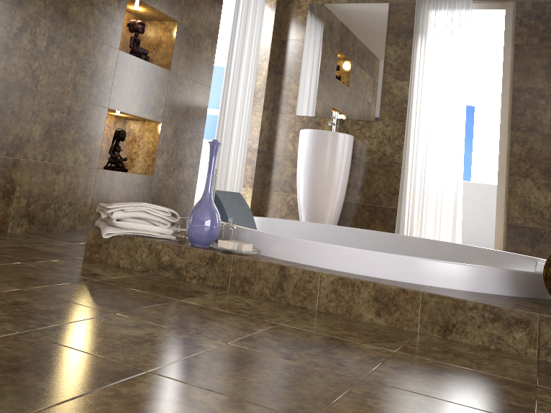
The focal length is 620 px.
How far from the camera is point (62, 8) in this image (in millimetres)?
3112

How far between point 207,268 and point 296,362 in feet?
3.02

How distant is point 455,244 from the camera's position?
3831mm

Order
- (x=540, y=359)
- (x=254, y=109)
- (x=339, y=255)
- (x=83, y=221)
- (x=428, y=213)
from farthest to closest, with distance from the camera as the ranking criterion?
1. (x=254, y=109)
2. (x=428, y=213)
3. (x=83, y=221)
4. (x=339, y=255)
5. (x=540, y=359)

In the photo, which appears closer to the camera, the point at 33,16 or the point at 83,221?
the point at 33,16

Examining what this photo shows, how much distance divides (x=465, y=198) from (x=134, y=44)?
496cm

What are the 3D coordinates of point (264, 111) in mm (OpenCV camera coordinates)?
(-98, -846, 5647)

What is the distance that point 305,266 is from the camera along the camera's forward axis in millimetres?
2317

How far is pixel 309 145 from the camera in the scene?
5.18m

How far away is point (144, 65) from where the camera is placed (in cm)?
387

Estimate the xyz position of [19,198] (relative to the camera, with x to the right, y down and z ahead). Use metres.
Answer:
(-1.27, -0.03, 3.11)

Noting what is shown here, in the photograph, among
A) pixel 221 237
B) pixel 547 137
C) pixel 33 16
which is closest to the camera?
pixel 221 237

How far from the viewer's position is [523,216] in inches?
196

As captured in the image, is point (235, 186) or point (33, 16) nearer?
point (33, 16)

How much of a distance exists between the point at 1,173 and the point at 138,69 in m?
1.18

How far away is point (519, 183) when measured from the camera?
196 inches

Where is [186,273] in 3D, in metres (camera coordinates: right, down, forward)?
(-0.33, 0.24, 2.42)

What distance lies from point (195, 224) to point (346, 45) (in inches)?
140

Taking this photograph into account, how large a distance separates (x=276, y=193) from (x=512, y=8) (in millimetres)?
2596

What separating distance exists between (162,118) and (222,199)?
1069 mm

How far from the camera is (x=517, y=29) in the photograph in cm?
498

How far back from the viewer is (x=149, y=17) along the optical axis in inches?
162

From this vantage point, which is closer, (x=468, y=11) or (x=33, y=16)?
(x=33, y=16)
